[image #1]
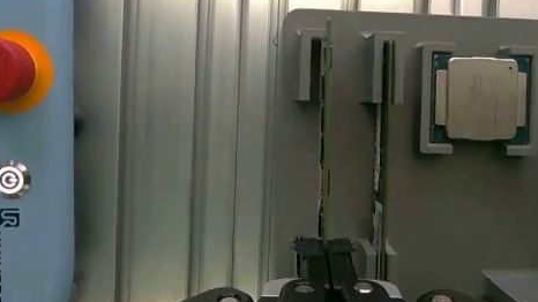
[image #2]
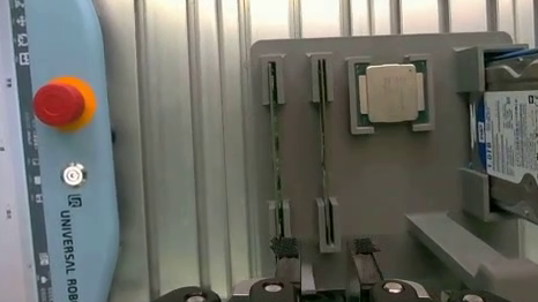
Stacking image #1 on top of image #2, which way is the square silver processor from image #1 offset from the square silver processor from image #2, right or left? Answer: Right.
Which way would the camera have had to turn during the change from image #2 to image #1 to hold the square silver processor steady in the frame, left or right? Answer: Right.
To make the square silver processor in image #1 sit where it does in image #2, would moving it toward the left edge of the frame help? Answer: Yes.
